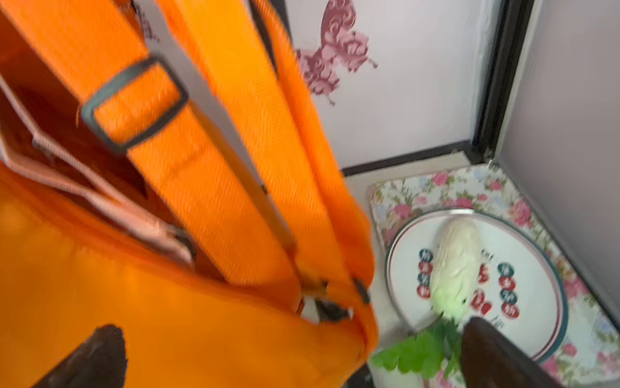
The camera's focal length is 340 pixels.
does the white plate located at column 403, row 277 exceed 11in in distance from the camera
yes
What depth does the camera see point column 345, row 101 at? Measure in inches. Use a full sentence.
Point column 345, row 101 is at a depth of 23.1in.
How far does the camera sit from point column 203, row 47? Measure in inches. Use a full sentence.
In camera coordinates, point column 203, row 47 has a depth of 5.3in.
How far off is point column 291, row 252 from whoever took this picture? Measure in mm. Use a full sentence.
Point column 291, row 252 lies at roughly 208mm from the camera.
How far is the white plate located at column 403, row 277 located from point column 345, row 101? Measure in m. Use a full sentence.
The distance of the white plate located at column 403, row 277 from point column 345, row 101 is about 0.279m.
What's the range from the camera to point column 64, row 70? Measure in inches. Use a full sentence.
The camera is separated from point column 64, row 70 by 5.0in.
